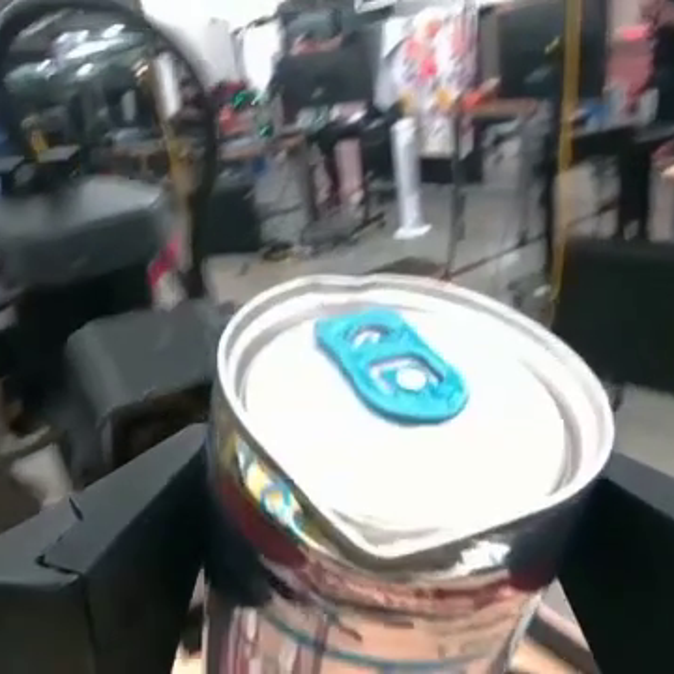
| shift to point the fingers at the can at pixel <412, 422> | 0.2 centimeters to the right, 1.8 centimeters up |
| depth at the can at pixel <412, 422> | 7.9 centimeters |
